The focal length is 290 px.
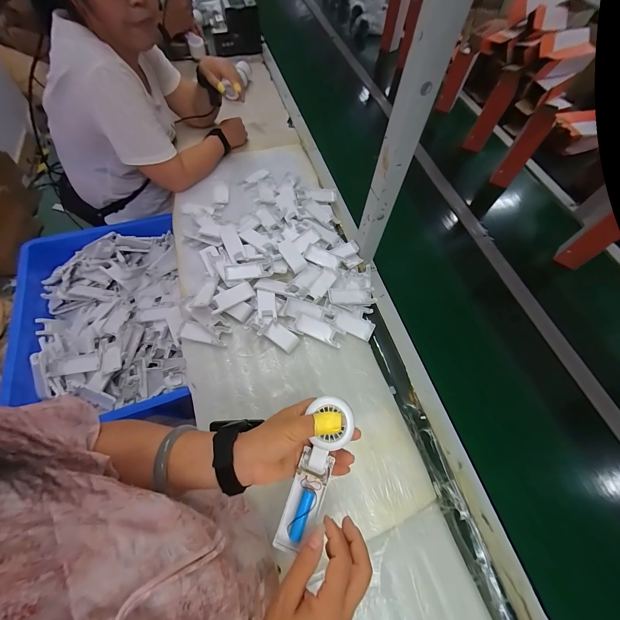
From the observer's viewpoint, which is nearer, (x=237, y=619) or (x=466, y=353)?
(x=237, y=619)

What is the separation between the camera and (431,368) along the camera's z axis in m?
0.799

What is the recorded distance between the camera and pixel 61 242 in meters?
0.753

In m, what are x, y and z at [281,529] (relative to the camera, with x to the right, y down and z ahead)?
(-0.032, 0.243, 0.315)

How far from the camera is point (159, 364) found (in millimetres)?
664

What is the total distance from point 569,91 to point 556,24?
0.951ft

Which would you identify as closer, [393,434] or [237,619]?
[237,619]

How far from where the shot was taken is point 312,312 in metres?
0.607

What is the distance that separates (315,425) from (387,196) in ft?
1.421

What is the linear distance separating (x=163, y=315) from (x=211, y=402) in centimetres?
29.1

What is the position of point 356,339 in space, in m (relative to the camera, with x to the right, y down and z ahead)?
(0.096, 0.061, 0.592)

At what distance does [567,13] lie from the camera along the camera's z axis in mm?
1042

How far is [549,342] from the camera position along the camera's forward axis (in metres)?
0.728

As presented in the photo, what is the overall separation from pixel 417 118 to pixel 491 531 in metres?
0.658

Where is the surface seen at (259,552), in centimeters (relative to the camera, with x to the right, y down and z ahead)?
(-6.7, 31.8, 37.5)

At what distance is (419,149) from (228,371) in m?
0.656

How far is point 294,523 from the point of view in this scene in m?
0.313

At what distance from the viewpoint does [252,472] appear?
303 millimetres

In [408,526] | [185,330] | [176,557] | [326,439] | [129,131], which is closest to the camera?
[176,557]

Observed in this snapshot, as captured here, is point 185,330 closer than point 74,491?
No

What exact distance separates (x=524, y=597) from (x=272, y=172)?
99.8 centimetres

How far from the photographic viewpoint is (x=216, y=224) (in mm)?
698

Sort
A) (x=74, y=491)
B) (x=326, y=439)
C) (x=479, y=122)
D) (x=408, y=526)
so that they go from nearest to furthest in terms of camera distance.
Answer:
(x=74, y=491)
(x=326, y=439)
(x=408, y=526)
(x=479, y=122)
